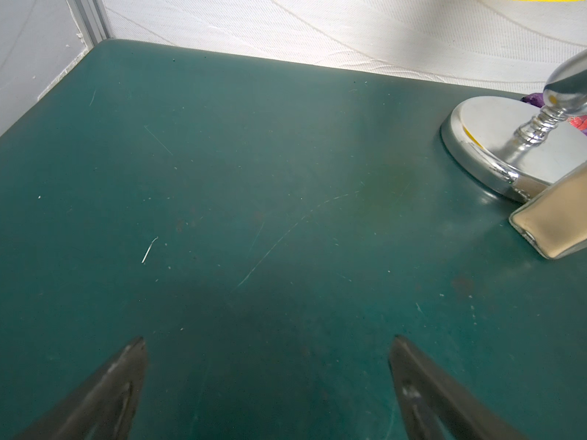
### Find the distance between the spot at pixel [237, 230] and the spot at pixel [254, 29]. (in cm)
Roughly 27.0 centimetres.

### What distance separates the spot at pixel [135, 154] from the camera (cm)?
Roughly 20.9 centimetres.

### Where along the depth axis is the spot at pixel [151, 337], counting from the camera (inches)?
Roughly 5.4 inches.

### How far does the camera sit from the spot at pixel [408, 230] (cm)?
Roughly 21.2 centimetres.

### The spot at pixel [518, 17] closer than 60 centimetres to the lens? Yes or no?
Yes.

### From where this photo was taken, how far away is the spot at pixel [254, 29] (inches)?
Roughly 12.2 inches.

